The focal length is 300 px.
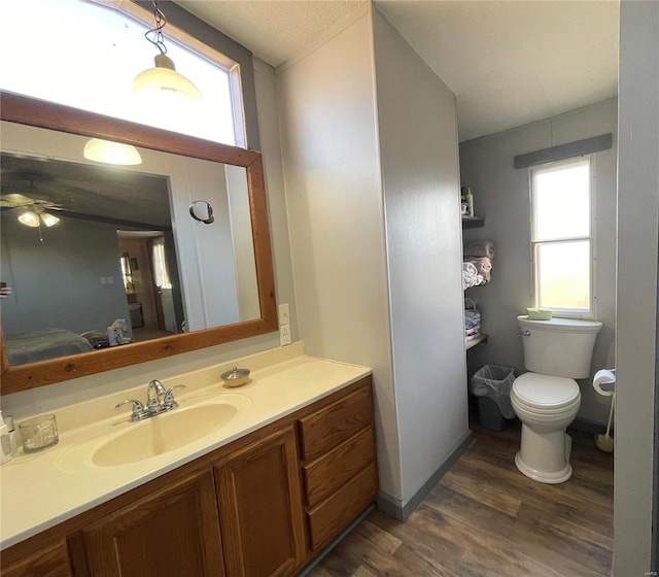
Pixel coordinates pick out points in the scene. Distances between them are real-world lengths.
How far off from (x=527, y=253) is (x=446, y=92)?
1375 millimetres

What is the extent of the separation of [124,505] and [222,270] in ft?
3.27

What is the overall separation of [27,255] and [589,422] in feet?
11.1

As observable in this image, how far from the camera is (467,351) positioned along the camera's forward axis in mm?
2771

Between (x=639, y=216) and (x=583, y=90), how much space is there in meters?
1.95

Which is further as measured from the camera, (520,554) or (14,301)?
(520,554)

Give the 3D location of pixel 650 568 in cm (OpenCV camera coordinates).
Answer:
(77, 67, 73)

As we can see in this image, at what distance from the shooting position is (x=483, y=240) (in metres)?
2.61

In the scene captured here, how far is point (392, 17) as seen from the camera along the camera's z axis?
140 cm

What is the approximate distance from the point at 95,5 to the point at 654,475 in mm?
2372

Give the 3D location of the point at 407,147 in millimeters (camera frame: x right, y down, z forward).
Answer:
(399, -721, 1561)

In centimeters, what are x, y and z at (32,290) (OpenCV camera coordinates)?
(-102, 1, 104)

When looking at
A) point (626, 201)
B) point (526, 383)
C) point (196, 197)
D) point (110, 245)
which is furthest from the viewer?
point (526, 383)

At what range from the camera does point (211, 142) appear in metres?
1.47

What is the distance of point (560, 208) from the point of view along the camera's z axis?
230 cm

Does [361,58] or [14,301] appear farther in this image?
[361,58]

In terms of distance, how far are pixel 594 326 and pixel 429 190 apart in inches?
59.1

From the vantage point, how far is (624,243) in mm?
684

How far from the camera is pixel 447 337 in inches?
76.4

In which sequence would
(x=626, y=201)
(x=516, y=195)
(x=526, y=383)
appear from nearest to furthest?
(x=626, y=201), (x=526, y=383), (x=516, y=195)

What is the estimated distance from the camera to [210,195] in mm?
1516

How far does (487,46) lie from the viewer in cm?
158

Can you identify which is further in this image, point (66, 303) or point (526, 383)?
point (526, 383)
